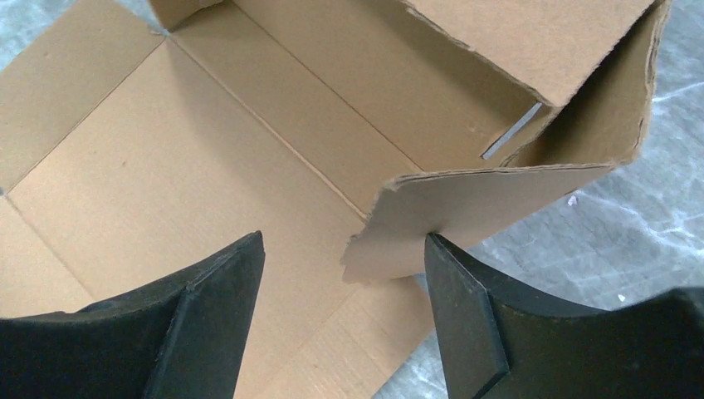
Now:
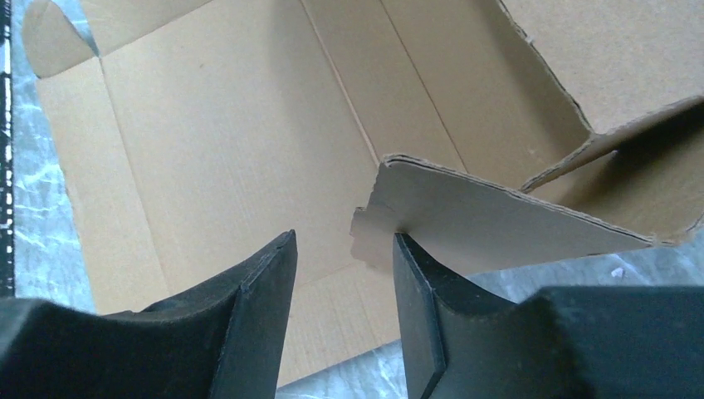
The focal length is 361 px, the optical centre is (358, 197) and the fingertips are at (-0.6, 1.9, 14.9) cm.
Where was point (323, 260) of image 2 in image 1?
[324, 300]
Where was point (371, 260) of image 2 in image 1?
[366, 278]
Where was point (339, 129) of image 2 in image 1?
[288, 172]
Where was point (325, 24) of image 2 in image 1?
[234, 80]
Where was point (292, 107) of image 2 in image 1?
[234, 169]
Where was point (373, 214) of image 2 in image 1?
[370, 236]
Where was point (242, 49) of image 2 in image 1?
[161, 132]
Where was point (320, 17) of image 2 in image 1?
[226, 76]
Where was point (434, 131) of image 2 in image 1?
[375, 142]
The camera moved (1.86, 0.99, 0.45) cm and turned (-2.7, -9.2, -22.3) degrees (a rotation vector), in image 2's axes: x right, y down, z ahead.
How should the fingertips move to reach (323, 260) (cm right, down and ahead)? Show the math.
Same point in image 1: (324, 300)
Lens distortion: small
With the camera's turn undone = (324, 300) rotated by (2.7, 9.2, 22.3) degrees = (348, 272)
Disparity in x = 348 - 323 = 25 px
Pixels from centre = 348 - 358 = -10 px
Depth = (focal length * move right - pixels from centre * move ahead) / disparity = (361 * 1.86 - (-10) * 0.45) / 25 = (671.46 - (-4.5)) / 25 = 675.96 / 25 = 27.0 cm
Right of the camera = (x - centre x) * depth / focal length = (323 - 358) * 27.0 / 361 = -2.6 cm
Down from the camera = (y - centre y) * depth / focal length = (260 - 197) * 27.0 / 361 = 4.7 cm
From the fingertips = (right, down, depth) - fingertips = (-2.6, 4.7, 27.0) - (-0.6, 1.9, 14.9) = (-2.0, 2.8, 12.1) cm
Is that point where the fingertips would close? no
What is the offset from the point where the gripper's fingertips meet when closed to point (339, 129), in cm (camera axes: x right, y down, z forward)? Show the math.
Same point in image 1: (288, 172)
Lens distortion: small
With the camera's turn undone = (288, 172) rotated by (2.7, 9.2, 22.3) degrees = (363, 142)
Disparity in x = 363 - 339 = 24 px
Pixels from centre = 363 - 358 = 5 px
Depth = (focal length * move right - pixels from centre * move ahead) / disparity = (361 * 1.86 - 5 * 0.45) / 24 = (671.46 - 2.25) / 24 = 669.21 / 24 = 27.9 cm
Right of the camera = (x - centre x) * depth / focal length = (339 - 358) * 27.9 / 361 = -1.5 cm
Down from the camera = (y - centre y) * depth / focal length = (129 - 197) * 27.9 / 361 = -5.3 cm
From the fingertips = (right, down, depth) - fingertips = (-1.5, -5.3, 27.9) - (-0.6, 1.9, 14.9) = (-0.9, -7.2, 13.0) cm
Is that point where the fingertips would close? no
